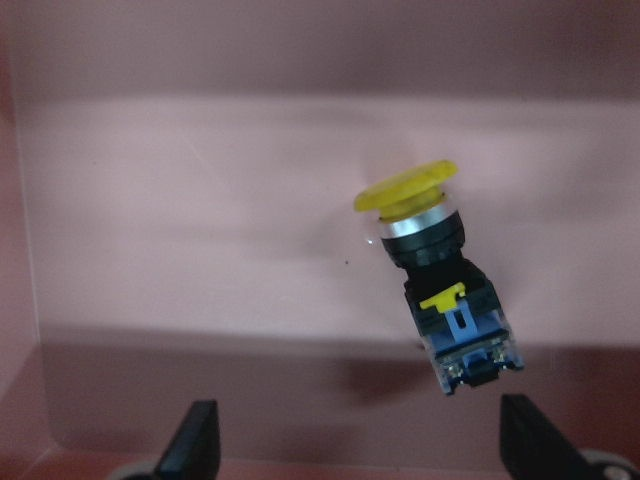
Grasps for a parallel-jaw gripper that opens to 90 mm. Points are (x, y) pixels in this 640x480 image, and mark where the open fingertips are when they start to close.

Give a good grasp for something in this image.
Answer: [[371, 292], [496, 242]]

